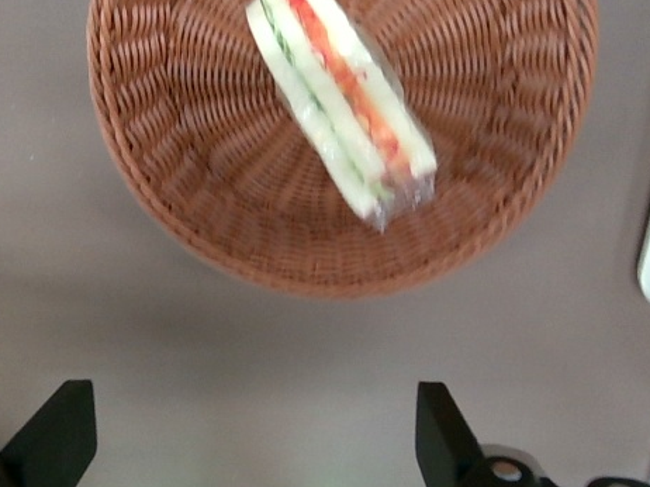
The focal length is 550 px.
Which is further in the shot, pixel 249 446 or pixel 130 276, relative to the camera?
pixel 249 446

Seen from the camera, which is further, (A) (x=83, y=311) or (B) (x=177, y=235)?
(A) (x=83, y=311)

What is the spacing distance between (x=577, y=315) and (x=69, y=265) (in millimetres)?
416

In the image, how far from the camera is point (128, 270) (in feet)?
1.43

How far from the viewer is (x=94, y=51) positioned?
30.3cm

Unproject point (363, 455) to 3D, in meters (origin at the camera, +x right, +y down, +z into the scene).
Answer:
(0.036, 0.202, 0.535)

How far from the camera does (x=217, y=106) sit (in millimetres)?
360

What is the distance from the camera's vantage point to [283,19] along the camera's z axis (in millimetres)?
300

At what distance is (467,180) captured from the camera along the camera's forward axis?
376 millimetres

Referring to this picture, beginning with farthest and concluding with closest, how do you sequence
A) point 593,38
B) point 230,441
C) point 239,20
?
1. point 230,441
2. point 239,20
3. point 593,38

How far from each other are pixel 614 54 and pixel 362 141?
20.7cm

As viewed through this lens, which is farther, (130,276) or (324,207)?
(130,276)

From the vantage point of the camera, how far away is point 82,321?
0.46 meters

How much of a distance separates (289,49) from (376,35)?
6.8 centimetres

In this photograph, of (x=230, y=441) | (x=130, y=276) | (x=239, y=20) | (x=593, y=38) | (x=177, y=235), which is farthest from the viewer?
(x=230, y=441)

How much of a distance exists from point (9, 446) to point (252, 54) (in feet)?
0.92

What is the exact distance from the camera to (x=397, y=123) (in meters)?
0.27

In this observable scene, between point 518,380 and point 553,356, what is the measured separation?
0.04 metres

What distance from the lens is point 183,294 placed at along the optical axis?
44.8 cm

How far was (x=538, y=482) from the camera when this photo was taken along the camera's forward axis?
10.5 centimetres

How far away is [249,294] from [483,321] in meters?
0.19

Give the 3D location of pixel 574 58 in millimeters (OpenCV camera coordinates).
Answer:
(139, -103, 303)

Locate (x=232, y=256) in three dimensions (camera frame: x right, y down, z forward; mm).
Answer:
(-63, 9, 372)
